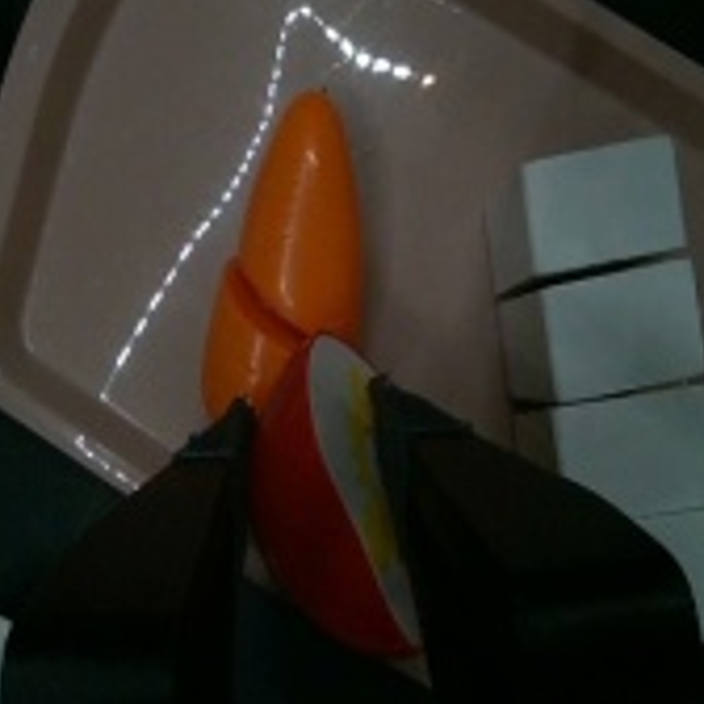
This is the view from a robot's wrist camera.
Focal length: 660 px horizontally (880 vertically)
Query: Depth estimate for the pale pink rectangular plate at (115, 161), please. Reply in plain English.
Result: Depth: 0.181 m.
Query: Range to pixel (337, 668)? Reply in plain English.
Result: It's 0.185 m away.
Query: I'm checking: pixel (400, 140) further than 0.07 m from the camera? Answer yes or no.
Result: Yes
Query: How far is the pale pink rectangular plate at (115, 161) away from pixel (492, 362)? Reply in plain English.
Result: Just about 0.114 m.
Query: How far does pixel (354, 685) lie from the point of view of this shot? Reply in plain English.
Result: Depth: 0.185 m.
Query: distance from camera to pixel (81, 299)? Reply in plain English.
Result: About 0.181 m from the camera.
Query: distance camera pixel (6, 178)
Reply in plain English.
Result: I'd estimate 0.171 m.
